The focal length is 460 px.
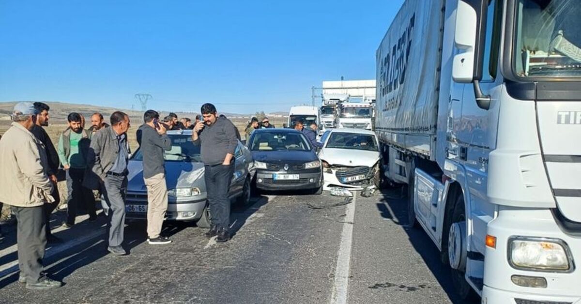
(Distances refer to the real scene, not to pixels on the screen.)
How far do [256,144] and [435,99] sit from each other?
6294 mm

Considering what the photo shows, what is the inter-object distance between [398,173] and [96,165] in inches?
230

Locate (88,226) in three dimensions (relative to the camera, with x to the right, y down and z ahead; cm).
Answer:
(-324, 120, 746)

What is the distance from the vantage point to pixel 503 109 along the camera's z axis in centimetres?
291

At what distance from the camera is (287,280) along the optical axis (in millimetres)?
4945

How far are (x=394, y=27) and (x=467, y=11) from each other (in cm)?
752

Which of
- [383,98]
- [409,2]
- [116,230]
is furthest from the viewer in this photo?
[383,98]

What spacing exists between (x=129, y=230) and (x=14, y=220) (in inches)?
80.5

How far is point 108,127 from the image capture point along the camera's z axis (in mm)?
6188

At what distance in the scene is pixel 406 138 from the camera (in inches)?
306

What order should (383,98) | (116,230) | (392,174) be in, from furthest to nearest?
(383,98)
(392,174)
(116,230)

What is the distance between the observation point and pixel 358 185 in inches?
433

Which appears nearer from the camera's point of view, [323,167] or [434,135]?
[434,135]

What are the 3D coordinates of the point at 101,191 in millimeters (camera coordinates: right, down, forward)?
(-2548, 532, 6254)

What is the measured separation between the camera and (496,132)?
2.98m

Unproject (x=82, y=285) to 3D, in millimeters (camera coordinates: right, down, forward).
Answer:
(-2147, 1374, 4781)

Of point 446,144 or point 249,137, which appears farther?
point 249,137

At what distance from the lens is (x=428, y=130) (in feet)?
19.0

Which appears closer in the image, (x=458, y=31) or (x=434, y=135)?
(x=458, y=31)

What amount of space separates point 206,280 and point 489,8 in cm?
371

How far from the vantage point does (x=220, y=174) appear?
656 centimetres

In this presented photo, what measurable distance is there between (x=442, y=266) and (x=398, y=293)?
108 cm

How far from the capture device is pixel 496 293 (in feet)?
9.46
